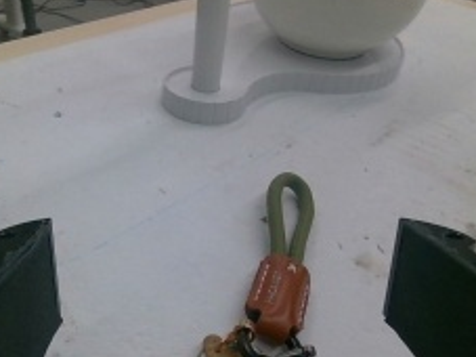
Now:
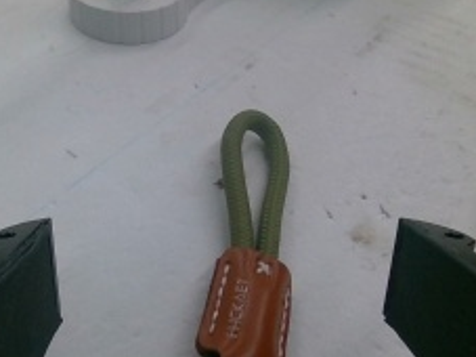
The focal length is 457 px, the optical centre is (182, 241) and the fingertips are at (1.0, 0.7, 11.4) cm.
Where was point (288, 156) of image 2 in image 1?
[313, 206]
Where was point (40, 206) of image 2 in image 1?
[140, 221]
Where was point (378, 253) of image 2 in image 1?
[374, 274]
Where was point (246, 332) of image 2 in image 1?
[278, 304]
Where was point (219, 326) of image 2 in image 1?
[261, 297]
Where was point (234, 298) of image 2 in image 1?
[271, 282]
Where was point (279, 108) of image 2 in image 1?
[309, 175]
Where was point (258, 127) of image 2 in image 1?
[294, 185]
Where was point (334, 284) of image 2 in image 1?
[340, 289]
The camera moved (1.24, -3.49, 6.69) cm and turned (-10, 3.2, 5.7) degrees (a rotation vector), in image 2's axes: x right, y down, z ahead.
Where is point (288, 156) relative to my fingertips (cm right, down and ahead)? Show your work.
Same point in image 1: (313, 206)
Lens distortion: small
Corrected for the turn = (313, 206) rotated by (10, -3.2, -5.7) degrees = (281, 113)
Parallax in y = 113 − 156 = -43 px
Pixels from centre = 113 − 241 = -128 px
Depth = (focal length × move down − pixels from centre × move ahead) / parallax = (457 × (-3.49) − (-128) × 6.69) / (-43) = (-1594.93 − (-856.32)) / (-43) = -738.61 / (-43) = 17.2 cm
Right of the camera = (x − centre x) × depth / focal length = (288 − 182) × 17.2 / 457 = 4.0 cm
Down from the camera = (y − centre y) × depth / focal length = (156 − 241) × 17.2 / 457 = -3.2 cm
From the fingertips = (right, down, depth) − fingertips = (4.0, -3.2, 17.2) − (1.0, 0.7, 11.4) = (3.0, -3.9, 5.8) cm
Between the fingers? no
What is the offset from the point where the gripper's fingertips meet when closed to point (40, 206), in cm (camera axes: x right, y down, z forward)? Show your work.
Same point in image 1: (140, 221)
Lens distortion: small
Corrected for the turn = (140, 221) rotated by (10, -3.2, -5.7) degrees = (107, 145)
Parallax in x = 107 − 40 = 67 px
Pixels from centre = 107 − 182 = -75 px
Depth = (focal length × move right − pixels from centre × move ahead) / parallax = (457 × 1.24 − (-75) × 6.69) / 67 = (566.68 − (-501.75)) / 67 = 1068.43 / 67 = 15.9 cm
Right of the camera = (x − centre x) × depth / focal length = (40 − 182) × 15.9 / 457 = -4.9 cm
Down from the camera = (y − centre y) × depth / focal length = (206 − 241) × 15.9 / 457 = -1.2 cm
From the fingertips = (right, down, depth) − fingertips = (-4.9, -1.2, 15.9) − (1.0, 0.7, 11.4) = (-5.9, -1.9, 4.5) cm
Between the fingers? no
